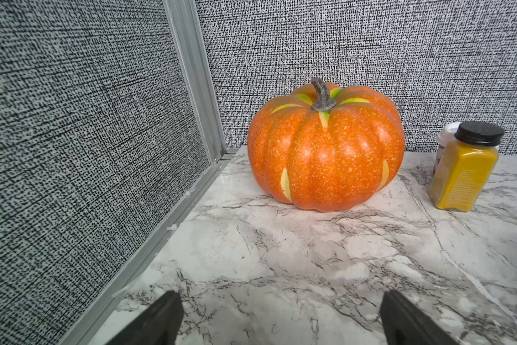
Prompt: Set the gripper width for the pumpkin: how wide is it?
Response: ~0.191 metres.

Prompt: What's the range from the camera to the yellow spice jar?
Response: ~0.244 metres.

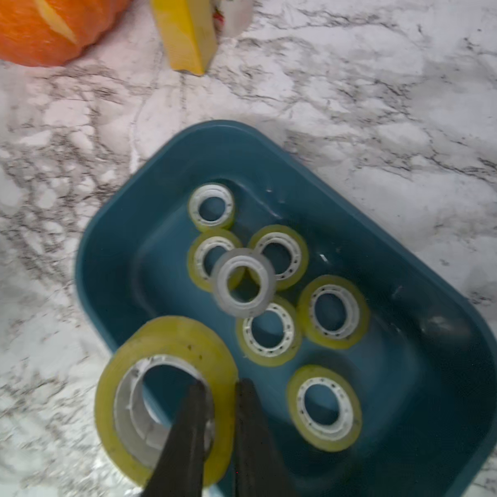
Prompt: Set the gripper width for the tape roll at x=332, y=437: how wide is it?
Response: ~0.045 metres.

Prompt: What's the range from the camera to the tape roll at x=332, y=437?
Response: ~0.185 metres.

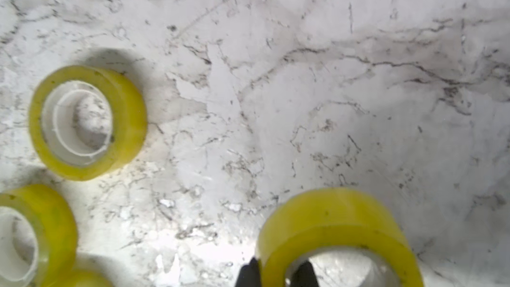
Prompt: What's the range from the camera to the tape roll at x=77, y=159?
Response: ~0.147 metres.

